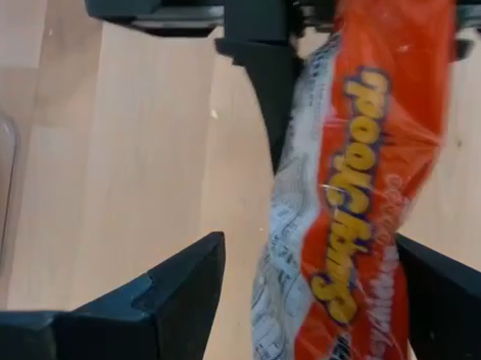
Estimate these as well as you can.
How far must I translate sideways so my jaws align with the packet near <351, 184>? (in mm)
9 millimeters to the right.
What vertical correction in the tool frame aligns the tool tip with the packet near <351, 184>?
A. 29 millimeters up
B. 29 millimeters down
A.
